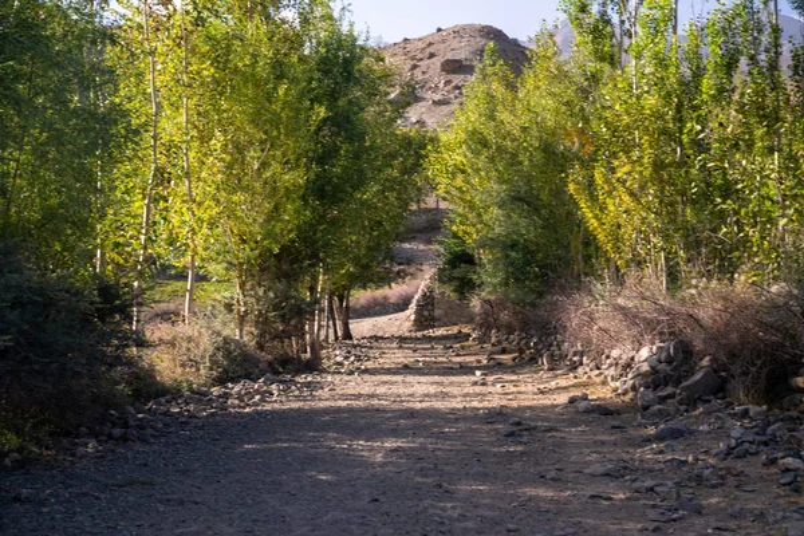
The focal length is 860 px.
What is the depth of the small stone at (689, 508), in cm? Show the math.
Opposite edges: (676, 503), (703, 510)
Physical size ≈ 23.8 cm
Size in the image = √((703 − 676)² + (510 − 503)²) = 28 px
Depth = focal length × physical size ÷ size in the image = 860 × 23.8 ÷ 28 = 731.0 cm
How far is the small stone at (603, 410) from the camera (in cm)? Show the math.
Opposite edges: (592, 408), (618, 413)
Physical size ≈ 41.1 cm
Size in the image = √((618 − 592)² + (413 − 408)²) = 26 px
Depth = focal length × physical size ÷ size in the image = 860 × 41.1 ÷ 26 = 1359.5 cm
